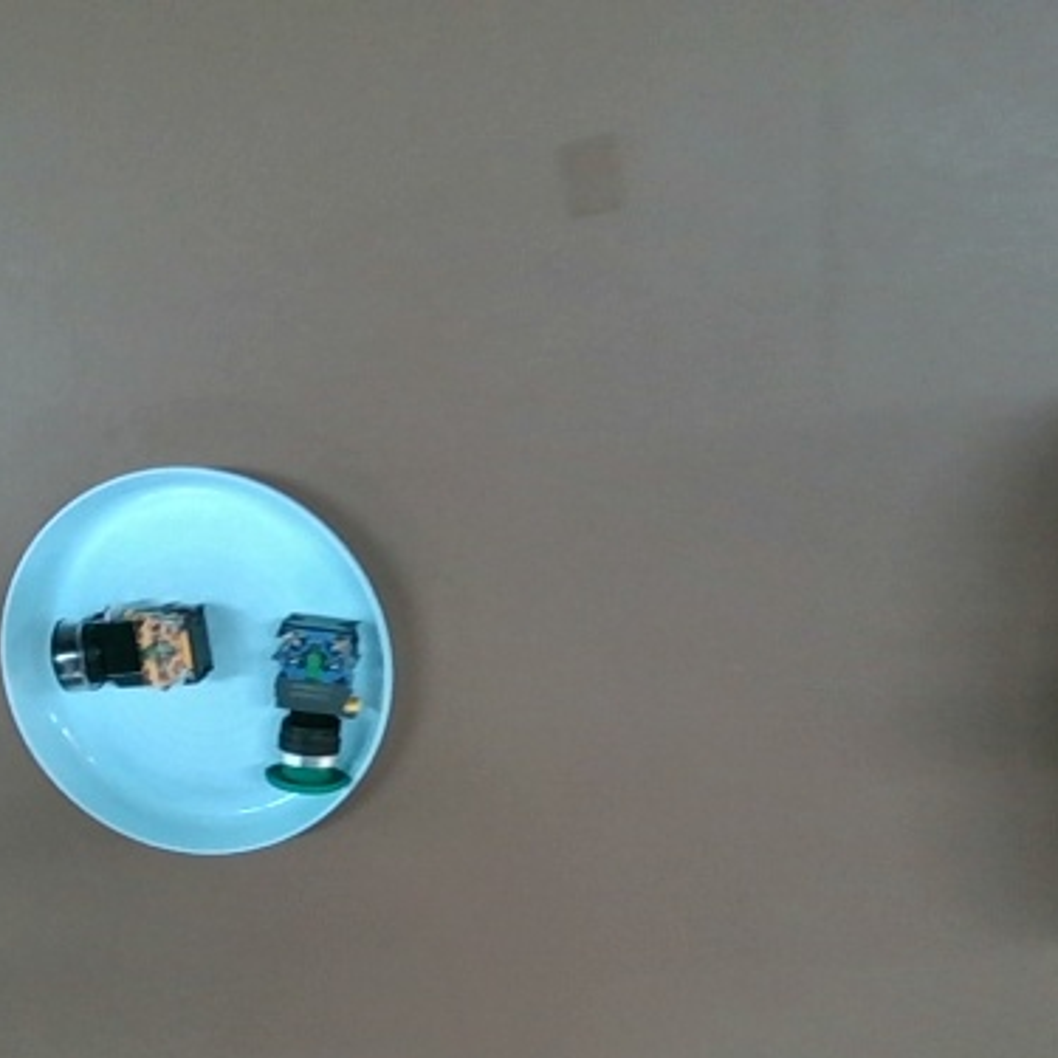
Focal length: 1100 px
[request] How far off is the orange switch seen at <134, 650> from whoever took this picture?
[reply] 494 millimetres
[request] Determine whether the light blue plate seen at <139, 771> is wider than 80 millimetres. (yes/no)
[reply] Yes
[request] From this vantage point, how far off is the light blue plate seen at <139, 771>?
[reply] 534 millimetres
